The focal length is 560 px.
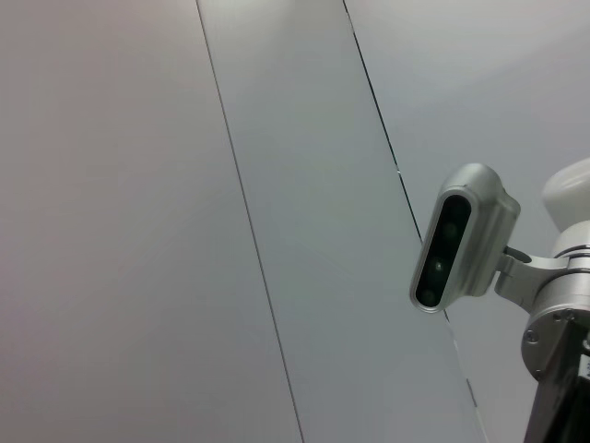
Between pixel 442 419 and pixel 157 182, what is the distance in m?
0.47

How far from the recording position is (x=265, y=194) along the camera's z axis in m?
0.68

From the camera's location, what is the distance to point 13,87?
508 mm

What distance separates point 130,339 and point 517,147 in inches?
20.25

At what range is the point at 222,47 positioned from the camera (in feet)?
2.32

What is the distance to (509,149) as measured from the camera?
714 mm

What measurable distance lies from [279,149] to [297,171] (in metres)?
0.04

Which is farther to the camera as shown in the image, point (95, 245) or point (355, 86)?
point (355, 86)

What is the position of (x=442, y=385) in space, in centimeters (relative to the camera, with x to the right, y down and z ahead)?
(20.3, 21.3, 74.6)

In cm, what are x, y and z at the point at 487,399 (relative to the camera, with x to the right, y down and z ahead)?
(25.5, 22.6, 73.1)

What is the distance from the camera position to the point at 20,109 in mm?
505

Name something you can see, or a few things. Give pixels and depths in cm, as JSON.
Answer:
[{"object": "grey panelled wall", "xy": [277, 185], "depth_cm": 69.6}]

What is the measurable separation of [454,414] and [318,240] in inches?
11.57

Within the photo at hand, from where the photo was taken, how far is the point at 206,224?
1.958 feet

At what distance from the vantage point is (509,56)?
71.7 centimetres

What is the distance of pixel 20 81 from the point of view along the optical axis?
0.52 meters

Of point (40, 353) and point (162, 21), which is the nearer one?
point (40, 353)
